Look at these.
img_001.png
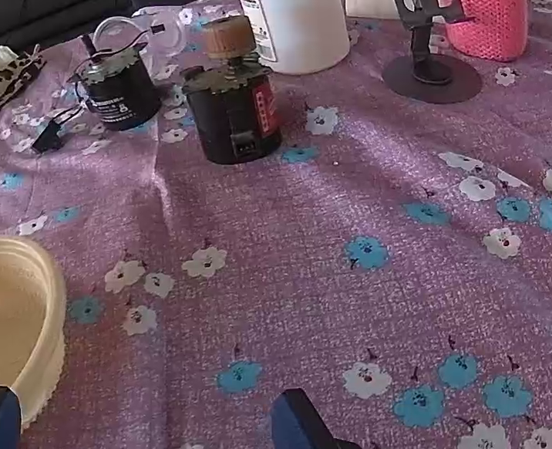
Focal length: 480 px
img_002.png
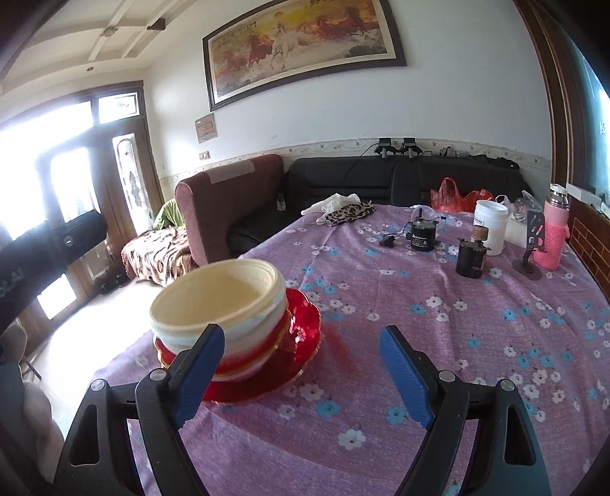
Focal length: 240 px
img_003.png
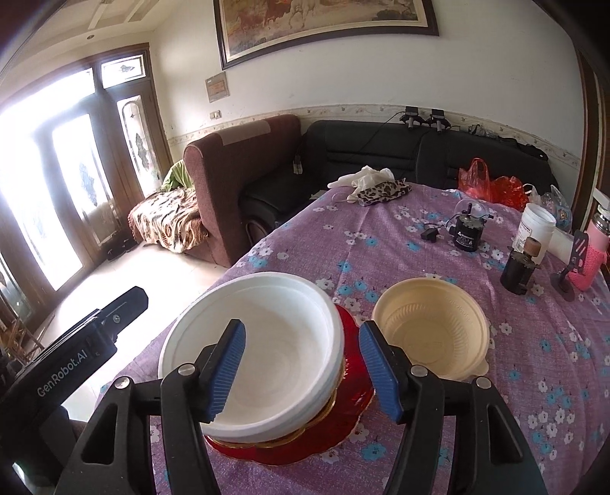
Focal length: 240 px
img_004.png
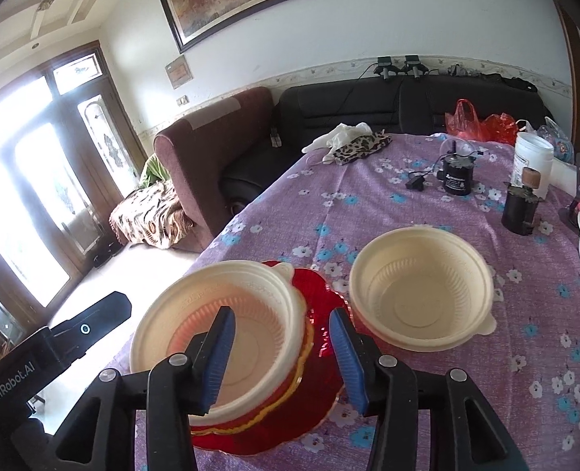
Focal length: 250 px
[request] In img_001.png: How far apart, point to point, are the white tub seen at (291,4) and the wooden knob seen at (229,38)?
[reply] 3.9 inches
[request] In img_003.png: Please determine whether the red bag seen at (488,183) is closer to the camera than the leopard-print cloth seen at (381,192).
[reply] No
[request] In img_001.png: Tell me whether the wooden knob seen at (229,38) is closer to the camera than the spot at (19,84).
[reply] Yes
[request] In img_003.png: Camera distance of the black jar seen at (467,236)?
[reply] 14.0 inches
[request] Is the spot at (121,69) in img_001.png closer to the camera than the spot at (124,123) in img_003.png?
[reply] Yes
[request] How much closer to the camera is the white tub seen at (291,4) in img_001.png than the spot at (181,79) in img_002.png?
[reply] 59.6 inches
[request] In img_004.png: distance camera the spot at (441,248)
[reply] 9.3 inches
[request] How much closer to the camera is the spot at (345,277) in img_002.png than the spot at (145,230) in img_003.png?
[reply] 59.1 inches
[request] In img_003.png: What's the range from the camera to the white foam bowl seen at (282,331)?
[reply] 7.9 inches
